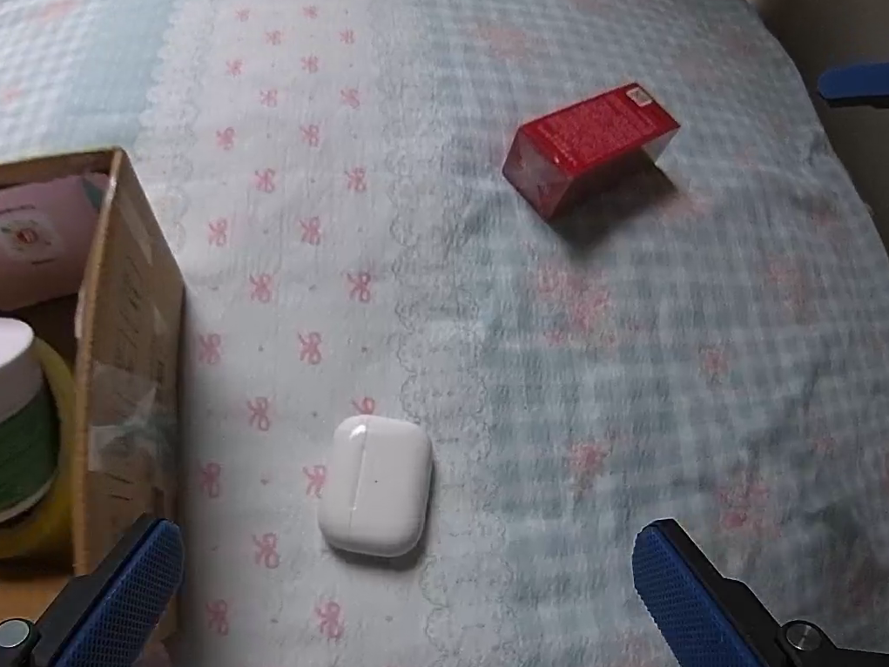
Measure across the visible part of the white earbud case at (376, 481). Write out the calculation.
Actual size ≈ 5.8 cm
Endpoints: (364, 557), (387, 416)
Size in the image = √((387 - 364)² + (557 - 416)²) = 143 px
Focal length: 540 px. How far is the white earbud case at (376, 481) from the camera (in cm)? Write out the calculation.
Depth = focal length · actual size / size in the image = 540 · 5.8 / 143 = 21.9 cm
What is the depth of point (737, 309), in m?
0.273
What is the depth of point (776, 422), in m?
0.254
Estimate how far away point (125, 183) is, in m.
0.153
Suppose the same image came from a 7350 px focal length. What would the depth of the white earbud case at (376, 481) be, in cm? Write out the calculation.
Depth = focal length · actual size / size in the image = 7350 · 5.8 / 143 = 298.1 cm
